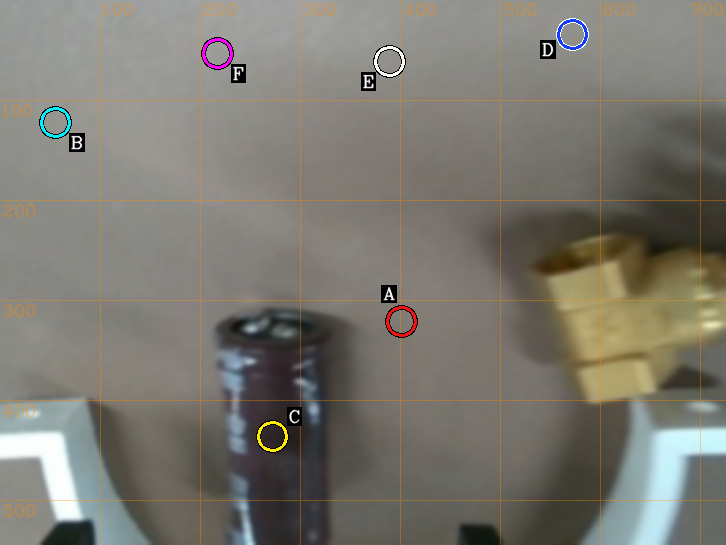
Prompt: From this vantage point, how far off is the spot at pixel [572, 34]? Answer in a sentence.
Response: That's 180 mm.

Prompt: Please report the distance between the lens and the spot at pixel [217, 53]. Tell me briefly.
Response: Maybe 186 mm.

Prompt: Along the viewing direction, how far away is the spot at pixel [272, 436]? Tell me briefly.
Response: Close to 183 mm.

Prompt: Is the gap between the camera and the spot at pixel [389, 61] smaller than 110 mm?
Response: No

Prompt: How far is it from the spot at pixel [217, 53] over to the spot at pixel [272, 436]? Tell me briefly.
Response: Close to 95 mm.

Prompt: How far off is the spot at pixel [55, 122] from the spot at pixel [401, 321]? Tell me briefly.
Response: roughly 104 mm

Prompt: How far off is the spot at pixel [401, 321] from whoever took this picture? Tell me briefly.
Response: Somewhere near 201 mm.

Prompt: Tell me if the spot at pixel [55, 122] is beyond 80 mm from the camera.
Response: Yes

